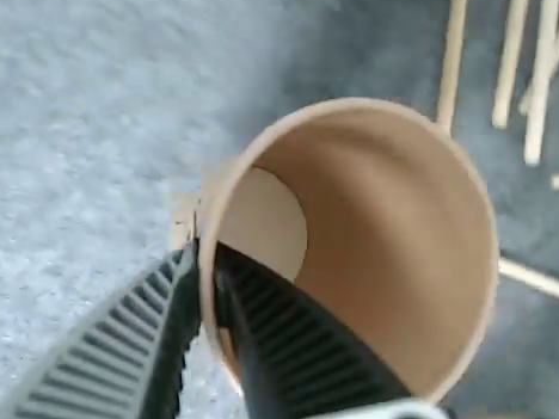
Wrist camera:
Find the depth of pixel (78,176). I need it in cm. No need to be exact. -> 26 cm
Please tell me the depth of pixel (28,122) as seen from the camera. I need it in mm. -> 257 mm
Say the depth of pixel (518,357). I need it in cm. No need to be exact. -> 26 cm
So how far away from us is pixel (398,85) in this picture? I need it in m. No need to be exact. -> 0.24 m
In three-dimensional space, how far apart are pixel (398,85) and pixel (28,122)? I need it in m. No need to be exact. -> 0.18 m
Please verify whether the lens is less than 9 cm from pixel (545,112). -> No
